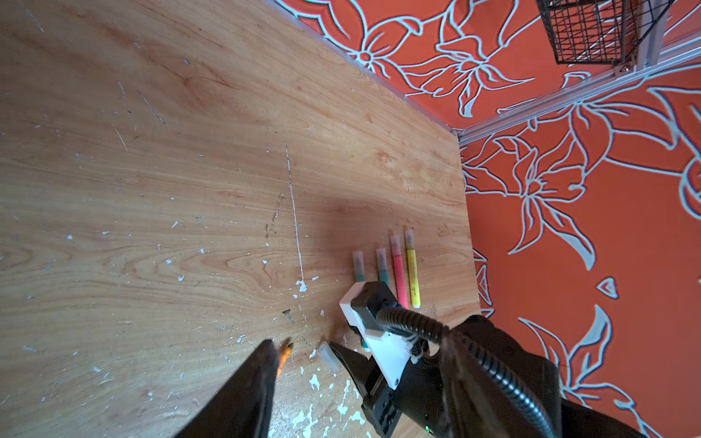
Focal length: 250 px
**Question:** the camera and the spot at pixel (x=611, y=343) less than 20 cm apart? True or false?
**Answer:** False.

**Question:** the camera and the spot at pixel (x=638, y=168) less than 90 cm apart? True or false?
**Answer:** True.

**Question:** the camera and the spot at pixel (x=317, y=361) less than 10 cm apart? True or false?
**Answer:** False.

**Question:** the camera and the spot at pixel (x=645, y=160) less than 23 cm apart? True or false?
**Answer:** False.

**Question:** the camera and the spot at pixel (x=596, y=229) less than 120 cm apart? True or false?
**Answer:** True.

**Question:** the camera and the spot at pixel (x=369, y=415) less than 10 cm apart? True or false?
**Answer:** False.

